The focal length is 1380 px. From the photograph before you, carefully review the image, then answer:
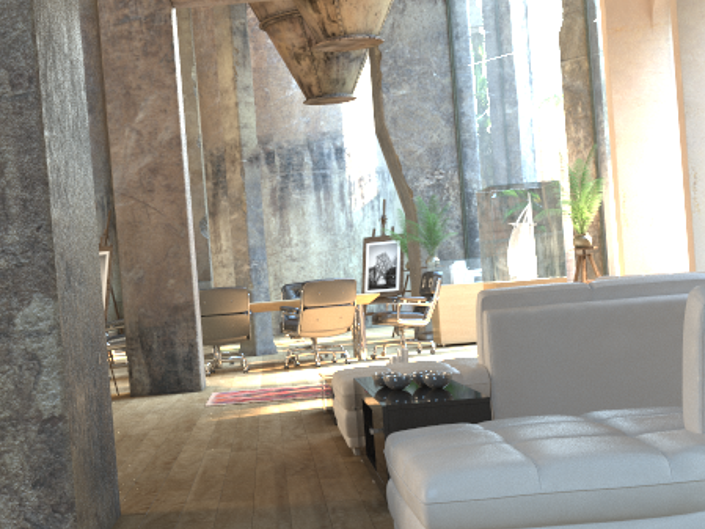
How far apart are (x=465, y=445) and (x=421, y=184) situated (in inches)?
588

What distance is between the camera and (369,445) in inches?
227

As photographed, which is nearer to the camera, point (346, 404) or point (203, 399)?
point (346, 404)

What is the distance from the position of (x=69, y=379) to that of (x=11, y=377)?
0.62 feet

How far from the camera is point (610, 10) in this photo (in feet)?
39.3

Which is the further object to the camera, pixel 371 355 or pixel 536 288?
pixel 371 355

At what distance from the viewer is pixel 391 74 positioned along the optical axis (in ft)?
60.0

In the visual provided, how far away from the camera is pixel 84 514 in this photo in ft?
13.6

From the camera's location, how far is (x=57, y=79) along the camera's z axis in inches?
172

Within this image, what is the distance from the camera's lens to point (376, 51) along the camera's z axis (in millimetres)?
18628

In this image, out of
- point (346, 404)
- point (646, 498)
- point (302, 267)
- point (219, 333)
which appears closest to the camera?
point (646, 498)

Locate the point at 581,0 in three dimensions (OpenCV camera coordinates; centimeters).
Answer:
(259, -299, 1618)

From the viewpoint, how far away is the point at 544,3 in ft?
136

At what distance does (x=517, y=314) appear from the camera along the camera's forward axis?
6.42m

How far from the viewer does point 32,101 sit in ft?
13.1

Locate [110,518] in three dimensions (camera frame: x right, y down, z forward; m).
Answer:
(-0.85, 0.90, 4.77)

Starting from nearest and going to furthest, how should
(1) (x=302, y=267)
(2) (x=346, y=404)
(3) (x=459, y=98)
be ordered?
(2) (x=346, y=404) < (1) (x=302, y=267) < (3) (x=459, y=98)

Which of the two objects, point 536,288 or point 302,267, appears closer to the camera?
point 536,288

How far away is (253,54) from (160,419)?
55.1 feet

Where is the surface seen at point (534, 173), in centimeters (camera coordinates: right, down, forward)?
(373, -186, 2903)

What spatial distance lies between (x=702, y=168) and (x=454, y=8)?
1854cm

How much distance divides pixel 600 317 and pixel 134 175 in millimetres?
6091

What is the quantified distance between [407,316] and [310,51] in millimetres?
7205
